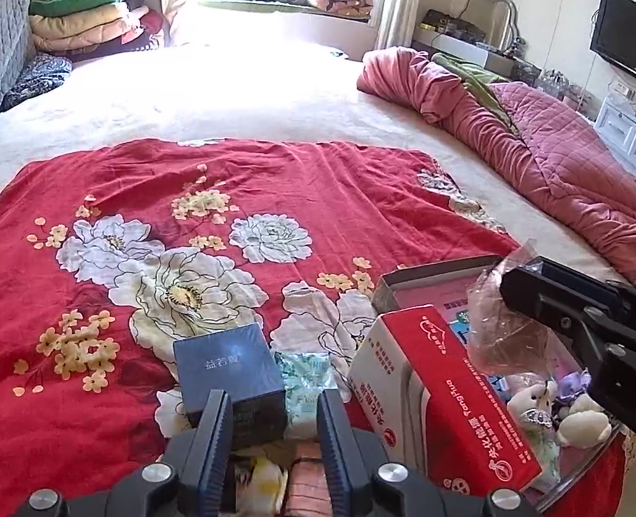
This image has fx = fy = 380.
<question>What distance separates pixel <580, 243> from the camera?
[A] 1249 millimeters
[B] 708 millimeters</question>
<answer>[B]</answer>
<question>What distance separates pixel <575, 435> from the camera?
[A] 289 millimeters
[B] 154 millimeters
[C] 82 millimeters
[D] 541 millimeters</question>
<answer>[A]</answer>
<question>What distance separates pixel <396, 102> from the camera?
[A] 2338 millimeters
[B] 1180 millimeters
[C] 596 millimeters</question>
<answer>[B]</answer>
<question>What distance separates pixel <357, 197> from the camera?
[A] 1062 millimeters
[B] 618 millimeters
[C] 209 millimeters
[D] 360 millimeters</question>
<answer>[B]</answer>
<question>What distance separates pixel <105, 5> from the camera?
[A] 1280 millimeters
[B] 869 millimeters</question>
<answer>[A]</answer>
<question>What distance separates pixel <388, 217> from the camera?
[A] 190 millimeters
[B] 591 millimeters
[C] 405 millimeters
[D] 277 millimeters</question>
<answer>[B]</answer>
